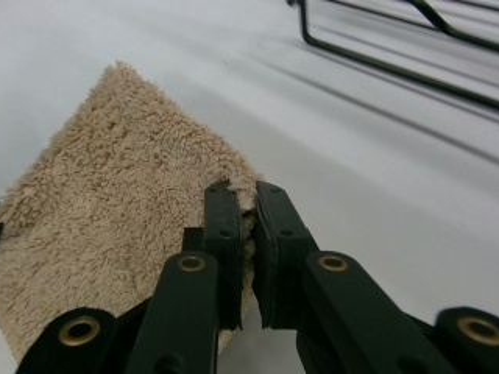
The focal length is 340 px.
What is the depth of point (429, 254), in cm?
13.9
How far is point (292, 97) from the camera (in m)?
0.19
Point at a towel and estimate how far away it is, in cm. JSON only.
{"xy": [109, 211], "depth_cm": 16.6}
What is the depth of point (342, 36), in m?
0.20
